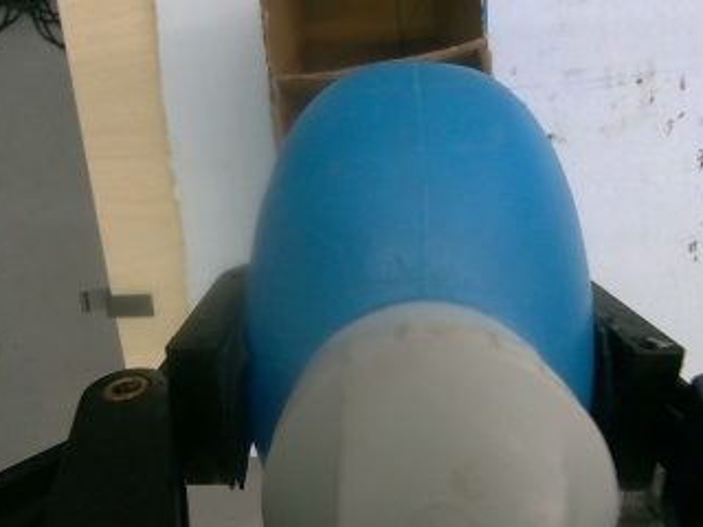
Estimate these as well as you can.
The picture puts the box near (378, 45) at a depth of 360 millimetres.
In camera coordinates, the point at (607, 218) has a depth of 378 millimetres.
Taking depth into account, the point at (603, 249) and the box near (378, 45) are 239 millimetres apart.
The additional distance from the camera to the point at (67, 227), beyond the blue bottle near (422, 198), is 1016 millimetres.
